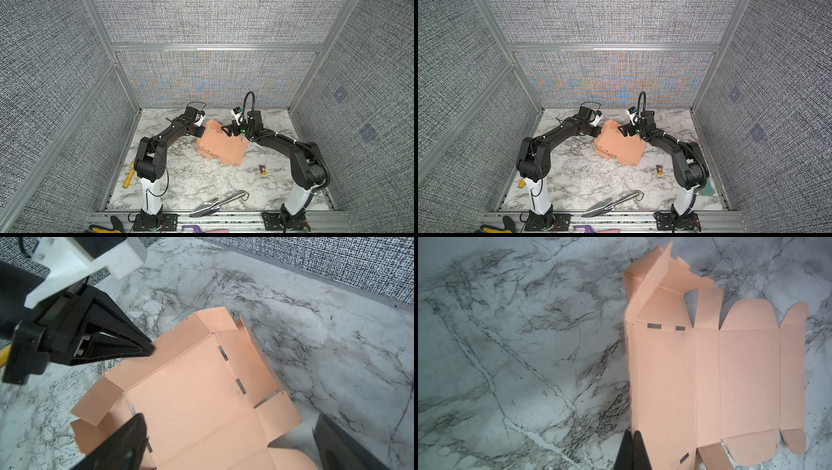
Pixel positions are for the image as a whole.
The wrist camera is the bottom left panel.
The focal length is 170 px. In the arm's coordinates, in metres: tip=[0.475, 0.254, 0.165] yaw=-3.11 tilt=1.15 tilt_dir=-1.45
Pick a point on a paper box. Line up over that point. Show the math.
Paper box: pixel (195, 397)
Going straight down, the gripper lands at: (256, 452)
Gap right in the image ≈ -0.068 m
Gap up in the image ≈ 0.050 m
Image right, in the arm's axes = (cos(yaw), sin(yaw)) = (cos(-3.11), sin(-3.11)) = (-1.000, -0.032)
Image up, in the arm's axes = (-sin(yaw), cos(yaw)) = (0.032, -1.000)
Move = gap right · image right + gap up · image up = -0.068 · (-1.000, -0.032) + 0.050 · (0.032, -1.000) = (0.070, -0.048) m
Target = tip + move = (0.475, 0.254) + (0.070, -0.048) = (0.545, 0.206) m
Length of the move = √(0.070² + (-0.048)²) = 0.085 m
Lined up to begin with (within 0.02 m)? 0.085 ≥ 0.02, so no
